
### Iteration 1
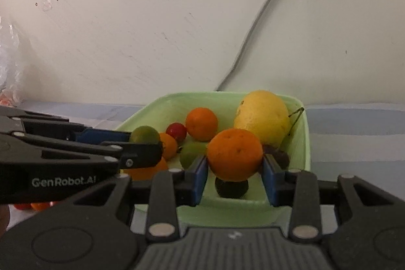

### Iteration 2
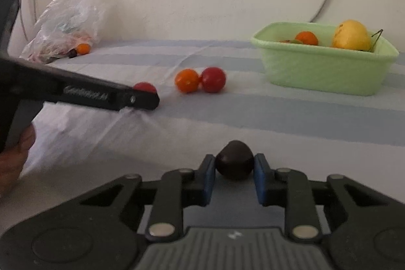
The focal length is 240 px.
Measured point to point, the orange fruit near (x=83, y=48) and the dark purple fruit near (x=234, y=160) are 52.8cm apart.
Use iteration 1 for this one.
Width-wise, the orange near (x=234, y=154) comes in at 3.2cm.
